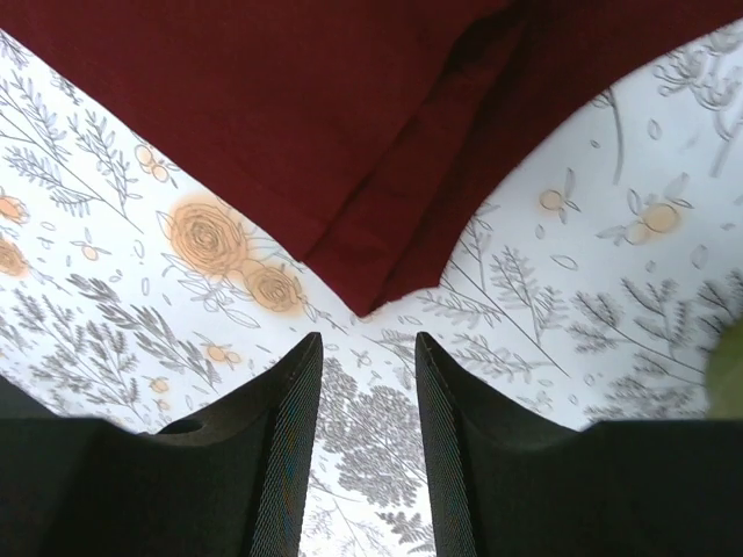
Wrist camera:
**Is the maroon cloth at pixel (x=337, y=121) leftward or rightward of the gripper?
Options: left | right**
left

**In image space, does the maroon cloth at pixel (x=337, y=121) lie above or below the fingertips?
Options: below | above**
above

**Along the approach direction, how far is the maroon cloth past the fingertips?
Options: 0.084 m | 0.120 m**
0.084 m

